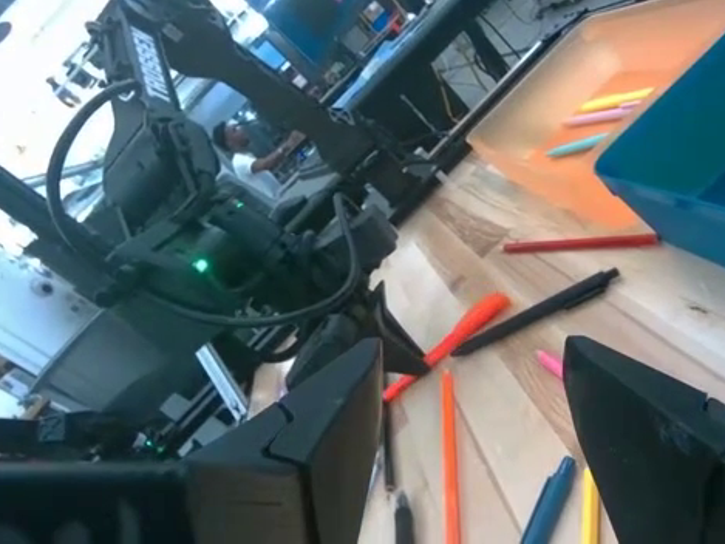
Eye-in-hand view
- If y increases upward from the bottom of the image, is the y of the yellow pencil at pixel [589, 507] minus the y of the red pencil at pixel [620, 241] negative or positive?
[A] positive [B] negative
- B
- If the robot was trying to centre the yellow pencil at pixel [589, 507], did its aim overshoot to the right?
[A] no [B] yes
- A
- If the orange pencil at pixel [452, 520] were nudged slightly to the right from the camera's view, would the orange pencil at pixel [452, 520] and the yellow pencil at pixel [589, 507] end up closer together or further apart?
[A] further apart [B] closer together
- B
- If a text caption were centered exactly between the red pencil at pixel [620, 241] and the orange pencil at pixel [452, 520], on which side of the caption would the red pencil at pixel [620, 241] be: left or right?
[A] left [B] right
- B
